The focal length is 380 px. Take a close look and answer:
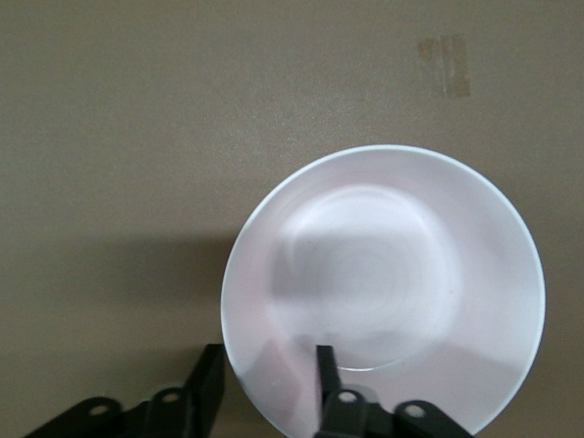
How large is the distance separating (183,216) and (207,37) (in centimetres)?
8.3

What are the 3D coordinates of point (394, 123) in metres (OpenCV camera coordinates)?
(0.048, -0.045, 0.178)

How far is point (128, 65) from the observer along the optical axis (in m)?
0.17

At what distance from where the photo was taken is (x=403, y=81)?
177 millimetres

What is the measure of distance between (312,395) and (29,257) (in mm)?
144

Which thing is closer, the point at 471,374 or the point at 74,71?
the point at 471,374

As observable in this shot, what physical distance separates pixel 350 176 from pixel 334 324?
7.0cm

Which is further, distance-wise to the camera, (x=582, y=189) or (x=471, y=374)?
(x=582, y=189)

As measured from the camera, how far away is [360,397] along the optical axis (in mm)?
116

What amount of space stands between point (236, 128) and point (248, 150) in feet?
0.04

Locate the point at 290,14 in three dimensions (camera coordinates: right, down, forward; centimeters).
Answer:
(-0.1, -9.4, 17.4)

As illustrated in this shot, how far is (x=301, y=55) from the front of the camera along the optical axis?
0.17 metres

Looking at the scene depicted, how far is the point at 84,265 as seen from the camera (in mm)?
178

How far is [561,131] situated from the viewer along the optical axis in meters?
0.18

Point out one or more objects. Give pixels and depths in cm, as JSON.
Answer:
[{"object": "bowl", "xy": [388, 278], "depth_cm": 17.8}]

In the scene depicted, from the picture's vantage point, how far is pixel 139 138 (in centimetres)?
17.6

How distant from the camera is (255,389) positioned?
136 millimetres
